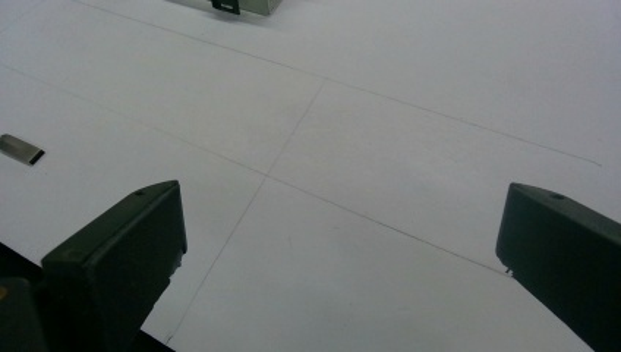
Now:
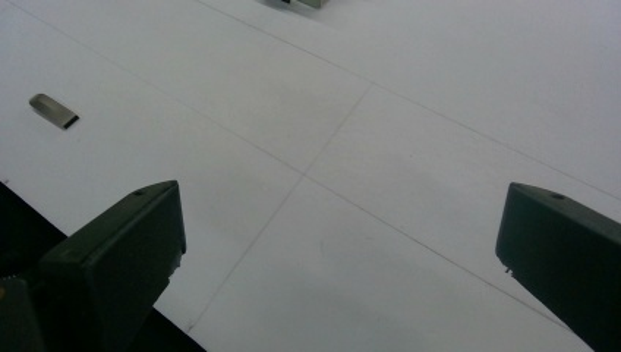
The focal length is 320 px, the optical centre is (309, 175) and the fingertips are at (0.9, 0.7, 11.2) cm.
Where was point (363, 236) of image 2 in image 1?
[330, 227]
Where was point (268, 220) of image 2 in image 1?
[236, 224]
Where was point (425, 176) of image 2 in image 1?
[385, 161]
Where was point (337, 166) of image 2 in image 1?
[298, 163]
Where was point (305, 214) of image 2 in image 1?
[271, 213]
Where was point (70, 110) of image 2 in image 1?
[35, 146]
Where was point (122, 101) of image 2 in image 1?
[85, 131]
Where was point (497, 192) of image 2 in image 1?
[456, 166]
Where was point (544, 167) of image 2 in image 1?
[498, 136]
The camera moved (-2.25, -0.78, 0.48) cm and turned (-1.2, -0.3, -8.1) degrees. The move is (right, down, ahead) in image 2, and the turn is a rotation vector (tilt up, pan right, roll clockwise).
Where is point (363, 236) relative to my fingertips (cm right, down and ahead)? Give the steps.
Match in image 1: (330, 227)
Lens distortion: small
Without the rotation = (330, 227) rotated by (1.2, 0.3, 8.1) degrees = (325, 223)
Parallax in x = 325 - 363 = -38 px
Pixels from centre = 325 - 309 = 16 px
Depth = (focal length * move right - pixels from centre * move ahead) / parallax = (320 * (-2.25) - 16 * 0.48) / (-38) = (-720 - 7.68) / (-38) = -727.68 / (-38) = 19.1 cm
Right of the camera = (x - centre x) * depth / focal length = (363 - 309) * 19.1 / 320 = 3.2 cm
Down from the camera = (y - centre y) * depth / focal length = (236 - 175) * 19.1 / 320 = 3.6 cm
From the fingertips = (right, down, depth) - fingertips = (3.2, 3.6, 19.1) - (0.9, 0.7, 11.2) = (2.3, 2.9, 7.9) cm
Would the fingertips close on that exact spot? no
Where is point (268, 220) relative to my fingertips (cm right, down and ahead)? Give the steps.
Match in image 1: (236, 224)
Lens distortion: small
Without the rotation = (236, 224) rotated by (1.2, 0.3, 8.1) degrees = (232, 207)
Parallax in x = 232 - 268 = -36 px
Pixels from centre = 232 - 309 = -77 px
Depth = (focal length * move right - pixels from centre * move ahead) / parallax = (320 * (-2.25) - (-77) * 0.48) / (-36) = (-720 - (-36.96)) / (-36) = -683.04 / (-36) = 19.0 cm
Right of the camera = (x - centre x) * depth / focal length = (268 - 309) * 19.0 / 320 = -2.4 cm
Down from the camera = (y - centre y) * depth / focal length = (220 - 175) * 19.0 / 320 = 2.7 cm
From the fingertips = (right, down, depth) - fingertips = (-2.4, 2.7, 19.0) - (0.9, 0.7, 11.2) = (-3.3, 2.0, 7.8) cm
Would the fingertips close on that exact spot? no
